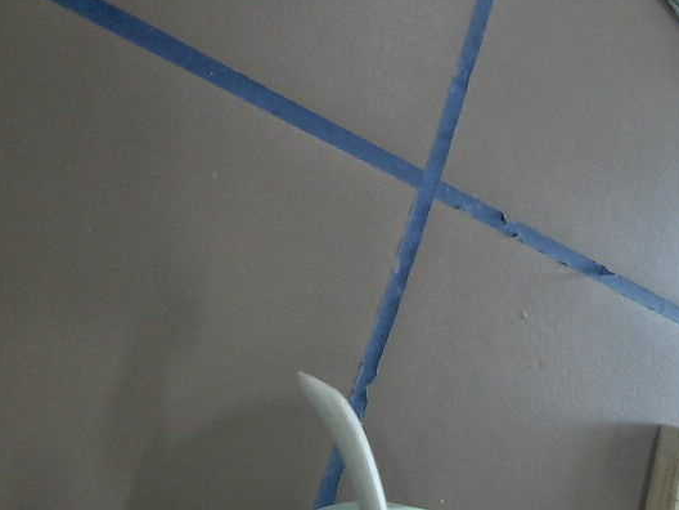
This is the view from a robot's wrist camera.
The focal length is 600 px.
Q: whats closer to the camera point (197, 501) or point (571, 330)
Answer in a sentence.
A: It's point (197, 501).
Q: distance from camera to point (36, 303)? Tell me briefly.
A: About 0.218 m.
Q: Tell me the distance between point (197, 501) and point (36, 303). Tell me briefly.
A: approx 0.100 m
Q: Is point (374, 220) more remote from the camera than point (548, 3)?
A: No.
